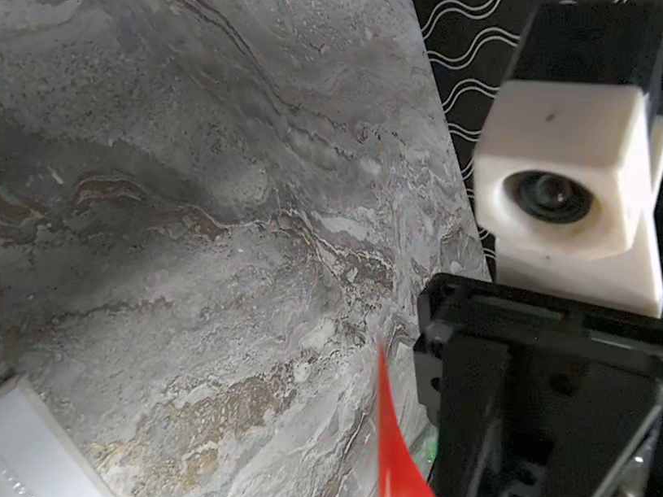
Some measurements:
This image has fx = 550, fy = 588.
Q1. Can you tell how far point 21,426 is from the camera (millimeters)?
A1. About 206 mm.

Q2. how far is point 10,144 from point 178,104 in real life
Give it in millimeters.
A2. Around 89 mm.

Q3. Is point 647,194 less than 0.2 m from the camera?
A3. yes

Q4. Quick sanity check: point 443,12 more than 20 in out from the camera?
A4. yes

